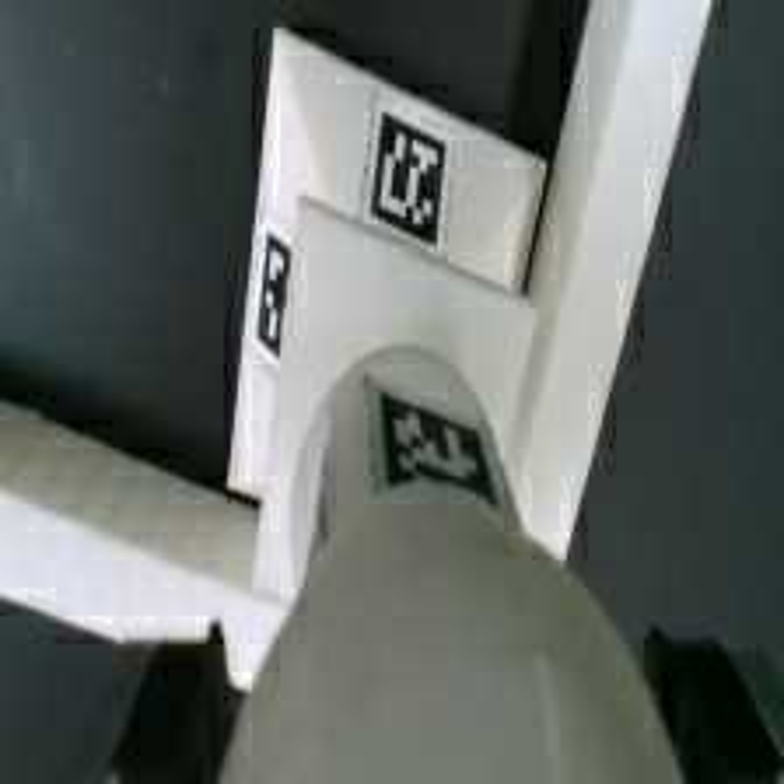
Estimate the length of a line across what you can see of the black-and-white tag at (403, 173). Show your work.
Physical size ≈ 2.5 cm
Edges: (365, 171), (449, 177)
Size in pixels = √((449 - 365)² + (177 - 171)²) = 84 px
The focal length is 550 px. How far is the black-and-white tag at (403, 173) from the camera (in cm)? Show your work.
Depth = focal length × physical size / size in pixels = 550 × 2.5 / 84 = 16.4 cm
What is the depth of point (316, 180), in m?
0.16
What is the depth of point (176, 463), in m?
0.19
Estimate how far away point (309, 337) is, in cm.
12.2
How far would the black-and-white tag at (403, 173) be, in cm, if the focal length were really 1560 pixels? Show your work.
Depth = focal length × physical size / size in pixels = 1560 × 2.5 / 84 = 46.4 cm
